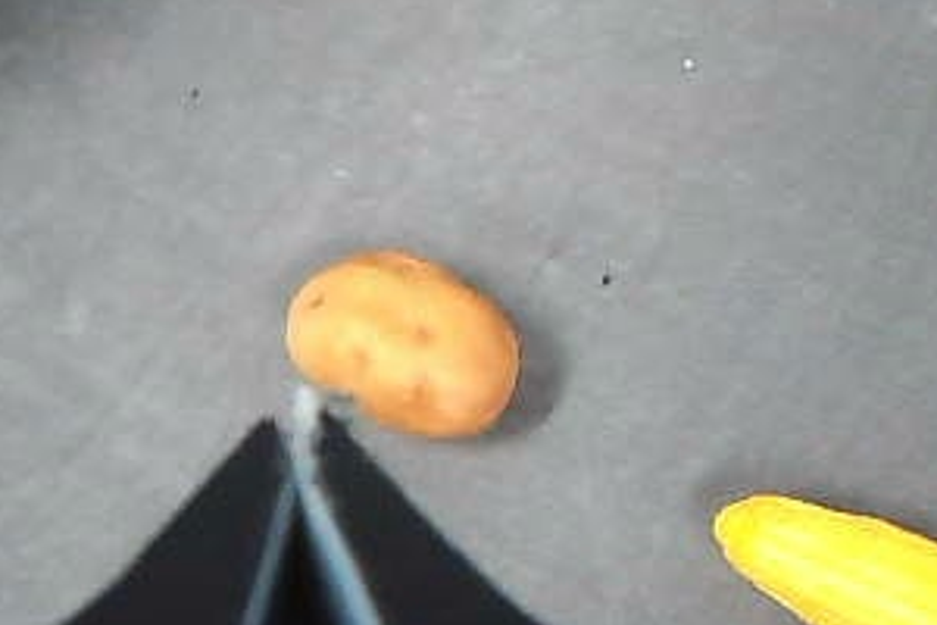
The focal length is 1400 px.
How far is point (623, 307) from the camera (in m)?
0.56
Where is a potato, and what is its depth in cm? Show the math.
Pixel: (385, 326)
Edges: (307, 282), (508, 402)
Size in pixels = √((508 − 307)² + (402 − 282)²) = 234 px
Physical size ≈ 8.7 cm
Depth = focal length × physical size ÷ size in pixels = 1400 × 8.7 ÷ 234 = 52.1 cm
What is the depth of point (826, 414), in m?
0.52
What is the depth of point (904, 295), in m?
0.54
